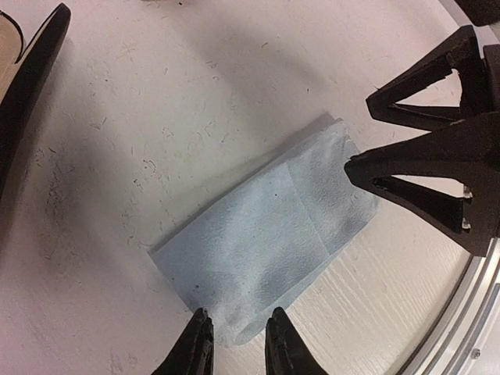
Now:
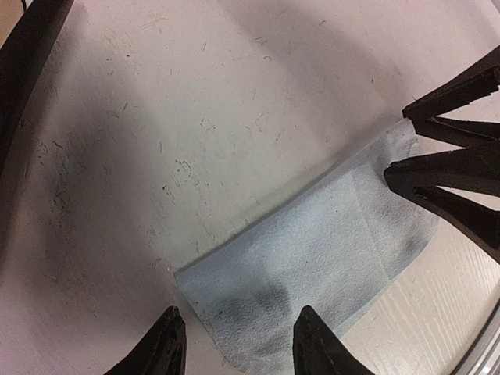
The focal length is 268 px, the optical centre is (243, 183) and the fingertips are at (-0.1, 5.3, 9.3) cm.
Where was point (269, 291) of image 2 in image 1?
[231, 263]
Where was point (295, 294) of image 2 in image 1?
[249, 264]
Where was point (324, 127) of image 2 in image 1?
[263, 130]
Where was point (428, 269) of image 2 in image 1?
[371, 248]
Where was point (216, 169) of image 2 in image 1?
[175, 166]
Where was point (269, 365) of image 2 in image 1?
[237, 334]
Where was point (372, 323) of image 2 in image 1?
[318, 294]
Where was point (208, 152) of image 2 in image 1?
[168, 153]
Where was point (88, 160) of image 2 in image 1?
[76, 162]
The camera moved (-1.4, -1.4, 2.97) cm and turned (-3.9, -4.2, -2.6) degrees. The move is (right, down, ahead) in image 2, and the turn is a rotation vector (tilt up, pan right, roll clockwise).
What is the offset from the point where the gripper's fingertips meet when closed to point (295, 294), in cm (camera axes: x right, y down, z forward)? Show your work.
Match in image 1: (249, 264)
Lens distortion: too large to triangulate
Depth ≈ 10.7 cm
Right of the camera ≈ 2.2 cm
Down from the camera ≈ 4.8 cm
Offset = (right, down, depth) − fingertips = (2.2, 4.8, 10.7) − (-0.1, 5.3, 9.3) = (2.3, -0.5, 1.4) cm
Is that point where the fingertips would close? maybe
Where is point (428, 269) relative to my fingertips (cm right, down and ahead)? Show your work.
Match in image 1: (371, 248)
Lens distortion: too large to triangulate
Depth ≈ 12.3 cm
Right of the camera ≈ 10.7 cm
Down from the camera ≈ 5.0 cm
Offset = (right, down, depth) − fingertips = (10.7, 5.0, 12.3) − (-0.1, 5.3, 9.3) = (10.8, -0.3, 3.0) cm
Is that point where the fingertips would close? no
